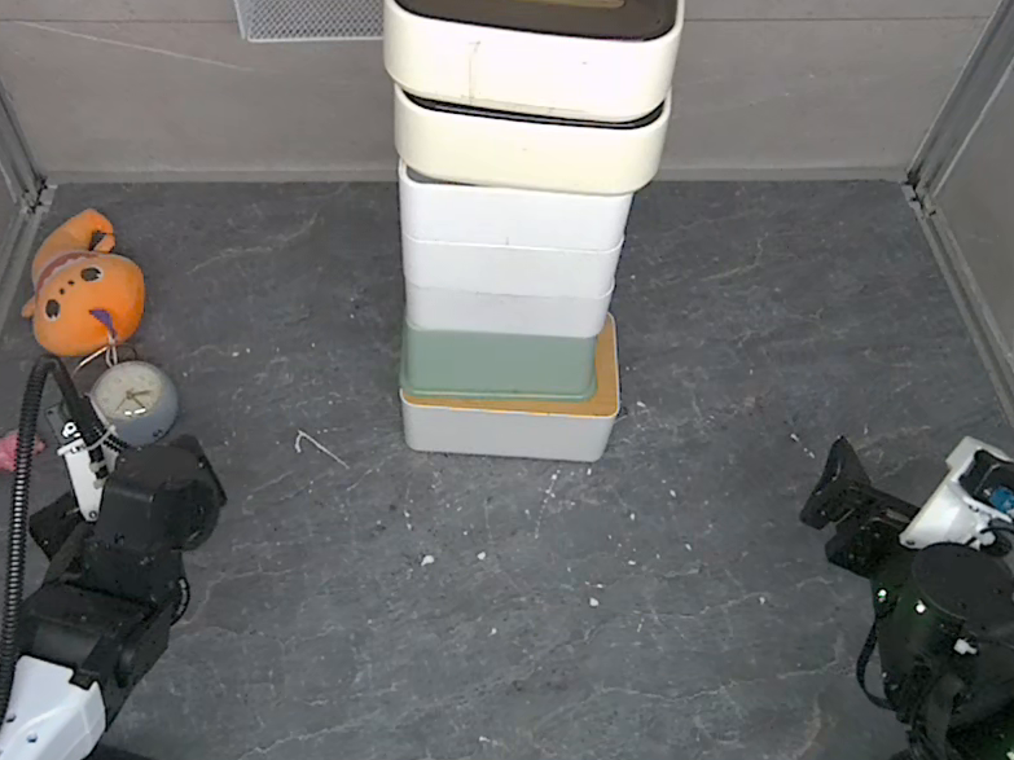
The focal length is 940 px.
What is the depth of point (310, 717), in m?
0.820
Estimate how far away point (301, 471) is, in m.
0.970
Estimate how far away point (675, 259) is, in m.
1.150
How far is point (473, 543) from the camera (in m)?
0.921
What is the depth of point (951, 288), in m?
1.150
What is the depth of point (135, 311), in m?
1.031
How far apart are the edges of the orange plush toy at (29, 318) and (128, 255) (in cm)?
11.9
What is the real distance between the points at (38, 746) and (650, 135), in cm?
52.7
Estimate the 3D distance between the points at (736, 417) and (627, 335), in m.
0.150
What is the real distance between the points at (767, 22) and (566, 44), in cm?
59.6
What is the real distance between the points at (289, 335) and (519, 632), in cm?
41.3
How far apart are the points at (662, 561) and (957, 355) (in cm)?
44.0
